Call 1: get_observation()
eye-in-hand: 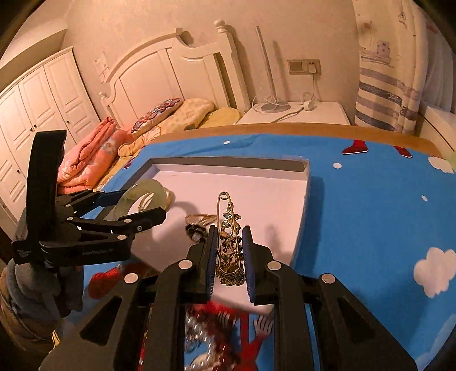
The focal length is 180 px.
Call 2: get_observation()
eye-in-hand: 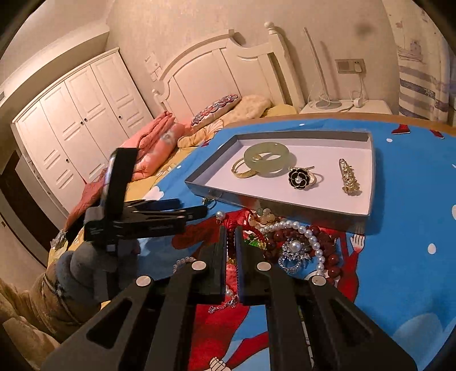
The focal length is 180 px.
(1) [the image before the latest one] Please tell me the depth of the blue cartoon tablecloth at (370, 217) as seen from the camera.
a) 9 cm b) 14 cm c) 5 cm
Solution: b
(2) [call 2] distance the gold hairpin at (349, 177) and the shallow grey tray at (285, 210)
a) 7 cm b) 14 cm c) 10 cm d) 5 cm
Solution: c
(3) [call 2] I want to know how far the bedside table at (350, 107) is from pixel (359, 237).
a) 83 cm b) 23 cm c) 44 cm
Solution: a
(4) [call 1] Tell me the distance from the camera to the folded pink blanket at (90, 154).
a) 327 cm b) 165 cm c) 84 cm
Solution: c
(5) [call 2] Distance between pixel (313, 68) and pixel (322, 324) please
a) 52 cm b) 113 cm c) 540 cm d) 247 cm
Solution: b
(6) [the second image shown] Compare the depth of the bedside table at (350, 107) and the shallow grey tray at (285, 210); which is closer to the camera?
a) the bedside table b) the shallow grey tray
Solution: b
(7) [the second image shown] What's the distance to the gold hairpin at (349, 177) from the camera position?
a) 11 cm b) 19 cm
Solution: b
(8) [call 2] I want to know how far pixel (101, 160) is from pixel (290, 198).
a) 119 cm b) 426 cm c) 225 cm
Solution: c
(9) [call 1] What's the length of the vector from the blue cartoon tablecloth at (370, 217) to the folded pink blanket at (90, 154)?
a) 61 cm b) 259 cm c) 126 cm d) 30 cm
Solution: c
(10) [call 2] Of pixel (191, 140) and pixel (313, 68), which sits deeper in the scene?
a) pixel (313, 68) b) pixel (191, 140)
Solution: b
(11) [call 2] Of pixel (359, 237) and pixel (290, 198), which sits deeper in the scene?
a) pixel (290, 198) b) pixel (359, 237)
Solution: a
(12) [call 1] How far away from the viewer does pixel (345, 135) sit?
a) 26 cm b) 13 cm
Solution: a
